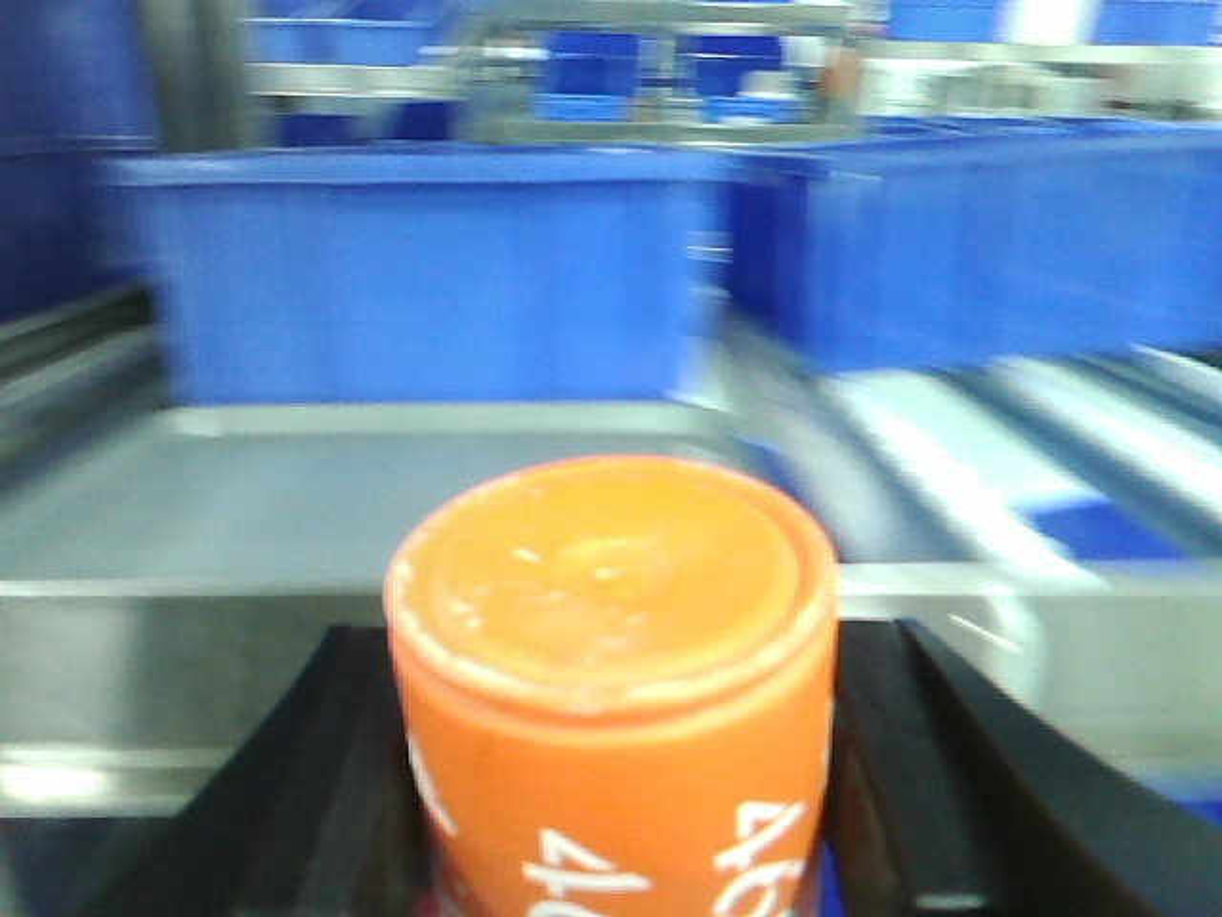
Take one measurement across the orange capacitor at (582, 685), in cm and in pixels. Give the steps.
Physical size ~ 4.0 cm
Endpoints: (398, 685), (833, 685)
Size in pixels = 833 - 398 = 435 px
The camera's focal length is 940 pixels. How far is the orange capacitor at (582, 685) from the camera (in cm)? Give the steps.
Distance from the camera = focal length * physical size / size in pixels = 940 * 4.0 / 435 = 8.6 cm
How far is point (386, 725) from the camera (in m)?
0.10
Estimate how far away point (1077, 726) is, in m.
0.36
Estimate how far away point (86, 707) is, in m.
0.36
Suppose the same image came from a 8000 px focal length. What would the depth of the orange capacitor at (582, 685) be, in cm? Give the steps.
Distance from the camera = focal length * physical size / size in pixels = 8000 * 4.0 / 435 = 73.6 cm
